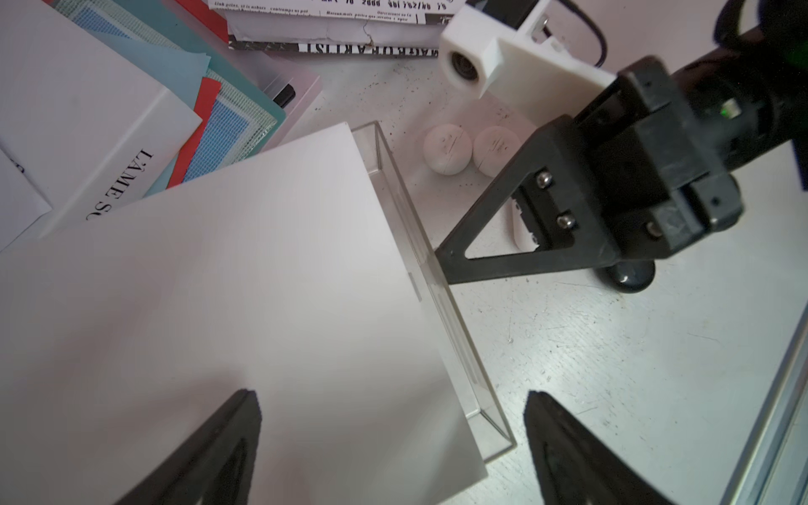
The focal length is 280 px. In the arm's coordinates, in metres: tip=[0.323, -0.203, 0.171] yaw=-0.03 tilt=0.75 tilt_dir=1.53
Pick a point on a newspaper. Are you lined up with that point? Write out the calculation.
Newspaper: at (410, 16)
Spot straight below the gripper: (404, 397)
Offset right in the image: about 0.006 m
Offset up in the image: about 0.297 m
Image right, in the arm's axes = (cos(yaw), sin(yaw)) = (cos(-0.03), sin(-0.03)) = (1.000, -0.030)
Image up, in the arm's axes = (-sin(yaw), cos(yaw)) = (0.030, 1.000)
Move = offset right * image right + offset up * image up = 0.006 * (1.000, -0.030) + 0.297 * (0.030, 1.000) = (0.015, 0.297) m
Goal = tip + move = (0.323, -0.203) + (0.015, 0.297) = (0.338, 0.094) m
Distance to move = sqrt(0.015^2 + 0.297^2) = 0.297 m
Lined up (within 0.02 m)? 0.297 >= 0.02, so no
